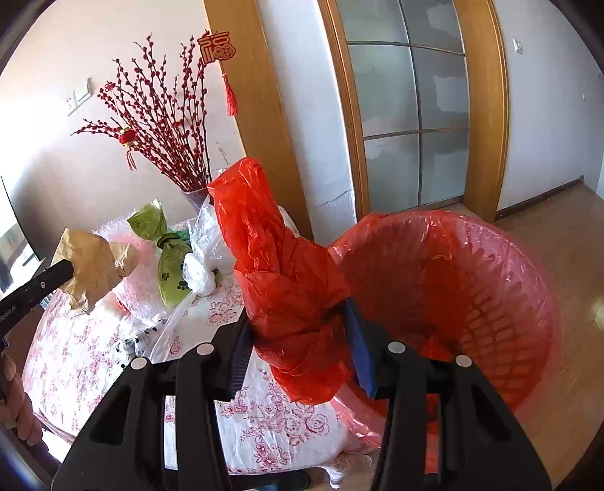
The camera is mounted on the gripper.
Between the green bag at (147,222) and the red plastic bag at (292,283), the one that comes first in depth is the red plastic bag.
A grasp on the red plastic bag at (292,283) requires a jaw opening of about 1.9 inches.
